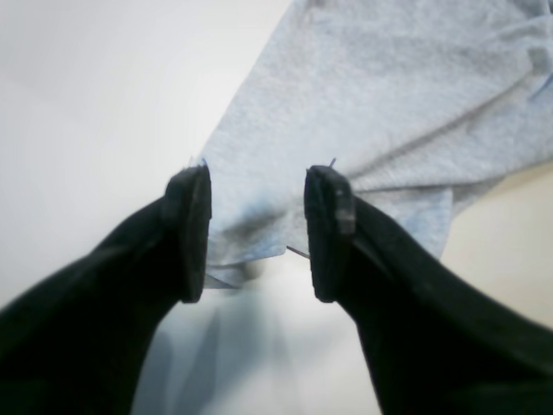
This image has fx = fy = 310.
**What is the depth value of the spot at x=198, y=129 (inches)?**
9.2

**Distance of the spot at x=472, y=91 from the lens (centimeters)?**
25.7

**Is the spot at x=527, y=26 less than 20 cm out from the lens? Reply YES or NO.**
NO

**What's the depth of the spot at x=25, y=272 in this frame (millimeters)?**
199

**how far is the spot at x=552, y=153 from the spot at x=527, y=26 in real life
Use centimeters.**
11.3

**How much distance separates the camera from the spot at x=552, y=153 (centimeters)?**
26.2

